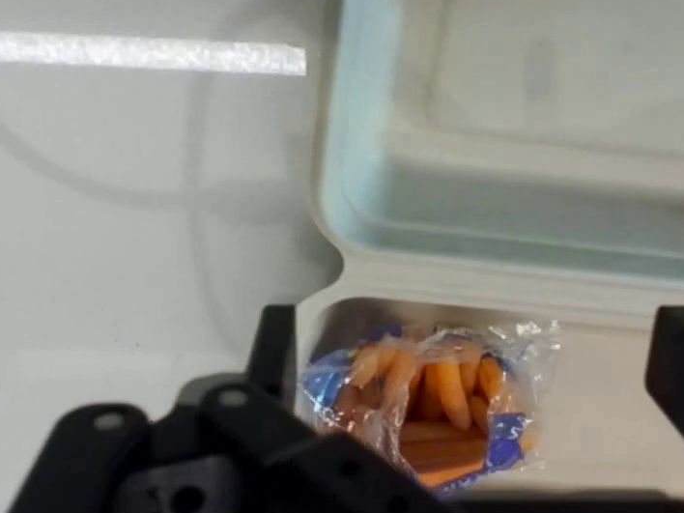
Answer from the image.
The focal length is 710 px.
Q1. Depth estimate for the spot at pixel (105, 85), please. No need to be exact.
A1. Approximately 23 cm.

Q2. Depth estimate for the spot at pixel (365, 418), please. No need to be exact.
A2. Approximately 27 cm.

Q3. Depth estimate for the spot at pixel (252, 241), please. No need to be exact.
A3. Approximately 26 cm.

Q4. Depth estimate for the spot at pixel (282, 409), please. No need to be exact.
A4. Approximately 11 cm.

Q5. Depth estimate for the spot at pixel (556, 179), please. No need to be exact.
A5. Approximately 23 cm.

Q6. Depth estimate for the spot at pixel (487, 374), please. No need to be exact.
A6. Approximately 28 cm.

